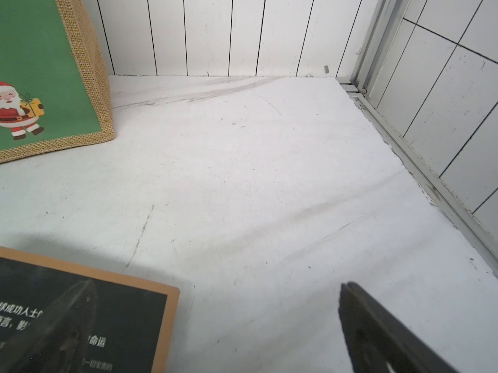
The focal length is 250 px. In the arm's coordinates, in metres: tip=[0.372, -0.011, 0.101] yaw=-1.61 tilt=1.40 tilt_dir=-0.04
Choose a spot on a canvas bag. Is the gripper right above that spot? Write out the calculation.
Canvas bag: at (10, 51)
Spot straight below the gripper: (212, 372)
Gap right in the image ≈ -0.190 m
Gap up in the image ≈ 0.185 m
Image right, in the arm's axes = (cos(yaw), sin(yaw)) = (cos(-1.61), sin(-1.61)) = (-0.039, -0.999)
Image up, in the arm's axes = (-sin(yaw), cos(yaw)) = (0.999, -0.039)
Move = gap right × image right + gap up × image up = -0.190 × (-0.039, -0.999) + 0.185 × (0.999, -0.039) = (0.192, 0.183) m
New position = tip + move = (0.372, -0.011) + (0.192, 0.183) = (0.564, 0.172) m
Length of the move = √(0.192² + 0.183²) = 0.265 m
Lined up (within 0.02 m)? 0.265 ≥ 0.02, so no
